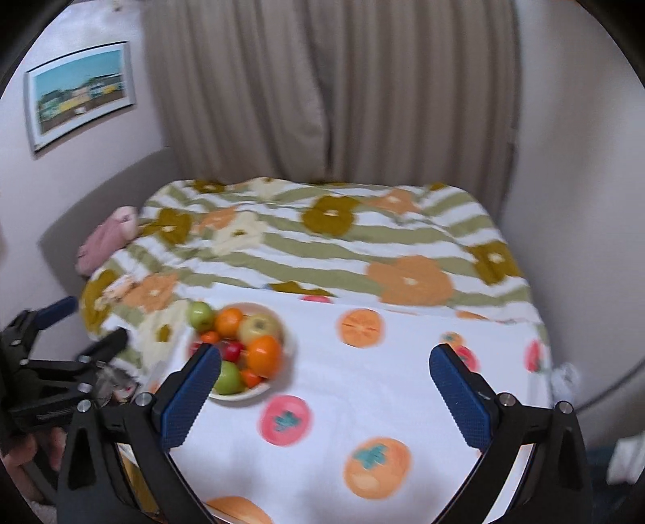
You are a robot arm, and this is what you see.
Along the viewing direction, how far away is the surface at (x=237, y=443)?
About 28.7 cm.

The surface at (x=225, y=153) further away than the surface at (x=256, y=321)? Return a boolean.
True

State how much farther from the camera the surface at (x=432, y=169) is than the surface at (x=238, y=256).
About 27.0 cm.

What's the distance to the surface at (x=508, y=167) from the camera position?
About 96.2 cm.

Not the pixel distance, the real one: how far is the surface at (x=432, y=169) from the surface at (x=508, y=167)?
About 45.6 cm.

How far from the camera would you say the surface at (x=437, y=363) is?
About 10.3 cm.

